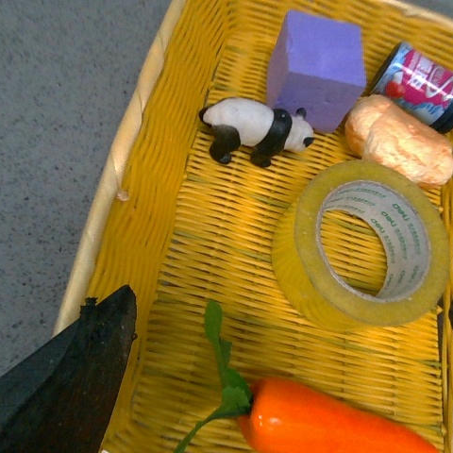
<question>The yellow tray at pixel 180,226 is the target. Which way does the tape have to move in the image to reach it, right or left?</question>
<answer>Left</answer>
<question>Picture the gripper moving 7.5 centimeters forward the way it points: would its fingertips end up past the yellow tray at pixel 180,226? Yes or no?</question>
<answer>No</answer>
